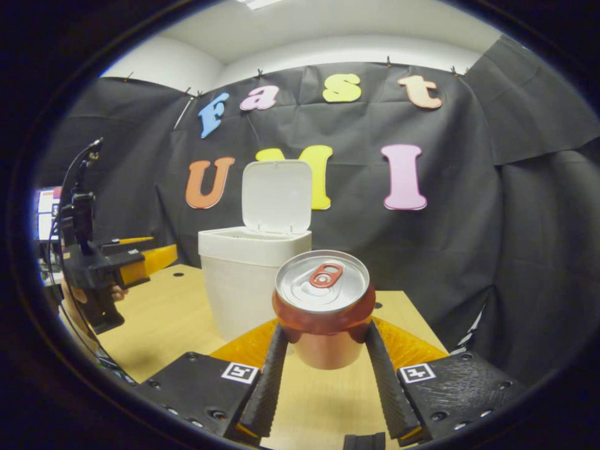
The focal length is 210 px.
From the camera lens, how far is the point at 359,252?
2.333 feet

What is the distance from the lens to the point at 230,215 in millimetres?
884

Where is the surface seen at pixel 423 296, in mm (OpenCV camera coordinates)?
(471, 319, 625)

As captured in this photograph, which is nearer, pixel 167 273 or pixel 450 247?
pixel 450 247

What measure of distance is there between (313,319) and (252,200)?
0.455 metres

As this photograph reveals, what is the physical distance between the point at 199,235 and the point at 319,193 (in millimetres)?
525

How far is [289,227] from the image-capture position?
0.488 meters

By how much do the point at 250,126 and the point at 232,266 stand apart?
860 millimetres

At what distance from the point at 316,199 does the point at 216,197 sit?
497 millimetres

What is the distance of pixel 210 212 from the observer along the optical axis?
91.8 cm

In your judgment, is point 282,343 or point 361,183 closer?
point 282,343

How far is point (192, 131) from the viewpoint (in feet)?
3.259

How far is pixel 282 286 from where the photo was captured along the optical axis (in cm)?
10.8

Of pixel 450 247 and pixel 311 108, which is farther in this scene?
pixel 311 108

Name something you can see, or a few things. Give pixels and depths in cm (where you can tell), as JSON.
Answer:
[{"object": "bin", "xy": [253, 282], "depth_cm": 31.8}, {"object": "red pop can", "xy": [324, 309], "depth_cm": 9.1}, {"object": "lit screen", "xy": [44, 212]}, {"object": "desktop", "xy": [329, 399]}]

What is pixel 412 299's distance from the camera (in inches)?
25.32

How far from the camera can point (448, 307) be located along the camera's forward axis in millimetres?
571

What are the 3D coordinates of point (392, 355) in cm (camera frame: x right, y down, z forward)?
(4.3, 7.6, 7.2)
